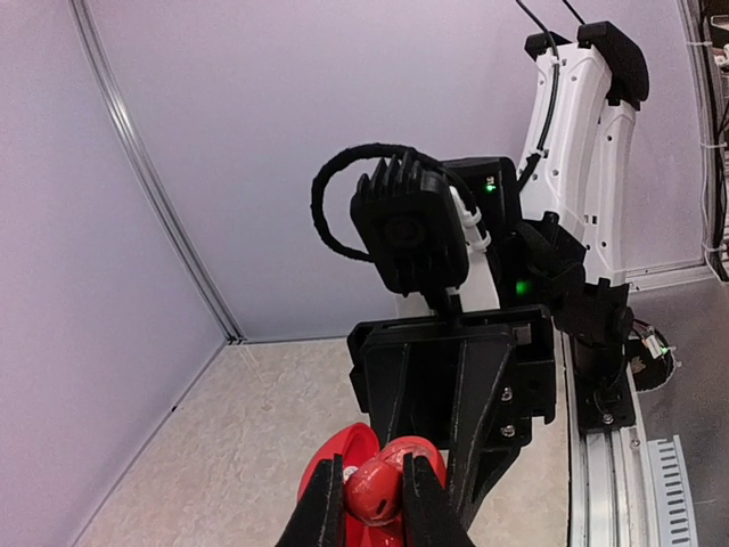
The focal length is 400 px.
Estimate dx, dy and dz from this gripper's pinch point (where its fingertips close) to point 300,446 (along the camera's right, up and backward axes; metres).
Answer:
(-0.095, -0.196, -0.444)

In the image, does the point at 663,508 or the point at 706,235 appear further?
the point at 706,235

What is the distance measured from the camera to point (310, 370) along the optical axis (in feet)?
2.27

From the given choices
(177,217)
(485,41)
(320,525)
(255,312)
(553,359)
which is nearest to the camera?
(320,525)

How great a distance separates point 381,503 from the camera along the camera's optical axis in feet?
0.28

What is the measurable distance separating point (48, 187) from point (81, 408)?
40.6 centimetres

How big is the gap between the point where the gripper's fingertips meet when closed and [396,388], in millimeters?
62

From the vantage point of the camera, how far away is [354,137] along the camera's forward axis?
62.0cm

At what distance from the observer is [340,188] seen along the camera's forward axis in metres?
0.68

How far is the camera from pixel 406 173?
134mm

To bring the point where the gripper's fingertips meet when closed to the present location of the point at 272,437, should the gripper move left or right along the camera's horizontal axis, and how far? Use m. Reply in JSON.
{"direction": "left", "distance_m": 0.143}

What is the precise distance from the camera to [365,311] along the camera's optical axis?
2.624ft

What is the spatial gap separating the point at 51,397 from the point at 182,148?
0.54 meters

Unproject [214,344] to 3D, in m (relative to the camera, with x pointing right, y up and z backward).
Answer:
(-0.359, -0.167, -0.903)

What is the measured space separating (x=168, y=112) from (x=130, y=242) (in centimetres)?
27.5

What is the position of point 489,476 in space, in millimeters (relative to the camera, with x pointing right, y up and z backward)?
(51, -83, -145)

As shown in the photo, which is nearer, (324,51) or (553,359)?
(553,359)

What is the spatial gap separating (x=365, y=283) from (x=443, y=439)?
1.932 feet

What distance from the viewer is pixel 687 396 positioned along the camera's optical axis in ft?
1.16

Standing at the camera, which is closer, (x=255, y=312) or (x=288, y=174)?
(x=288, y=174)

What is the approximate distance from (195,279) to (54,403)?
1.431ft

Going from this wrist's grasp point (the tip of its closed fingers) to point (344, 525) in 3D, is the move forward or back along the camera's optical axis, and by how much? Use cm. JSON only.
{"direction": "back", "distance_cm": 1.7}

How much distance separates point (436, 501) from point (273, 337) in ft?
2.96

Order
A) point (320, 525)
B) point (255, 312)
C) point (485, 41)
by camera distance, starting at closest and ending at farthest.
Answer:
1. point (320, 525)
2. point (485, 41)
3. point (255, 312)

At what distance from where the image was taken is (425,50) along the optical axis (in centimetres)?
51.7

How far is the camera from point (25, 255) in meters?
0.52

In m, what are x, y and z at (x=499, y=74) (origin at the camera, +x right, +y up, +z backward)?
(0.190, 0.284, -0.503)
